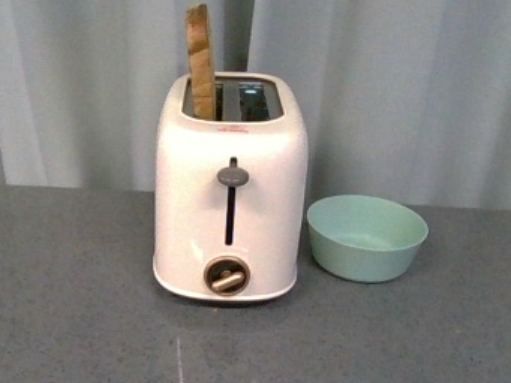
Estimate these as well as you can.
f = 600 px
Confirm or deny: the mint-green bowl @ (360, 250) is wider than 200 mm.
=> no
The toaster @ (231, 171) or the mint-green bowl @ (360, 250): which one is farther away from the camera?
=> the mint-green bowl
